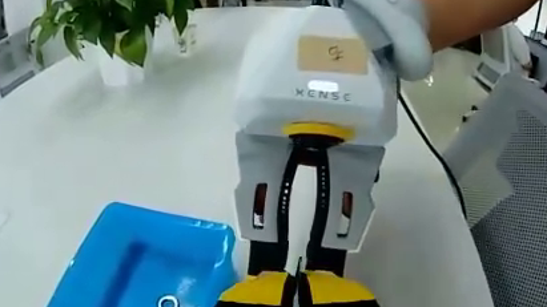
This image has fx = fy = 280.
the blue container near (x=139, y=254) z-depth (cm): 22.1
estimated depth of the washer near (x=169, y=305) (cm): 18.6
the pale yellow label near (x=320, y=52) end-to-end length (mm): 24
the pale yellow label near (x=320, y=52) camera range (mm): 96
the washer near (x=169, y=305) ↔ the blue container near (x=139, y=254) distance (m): 0.063
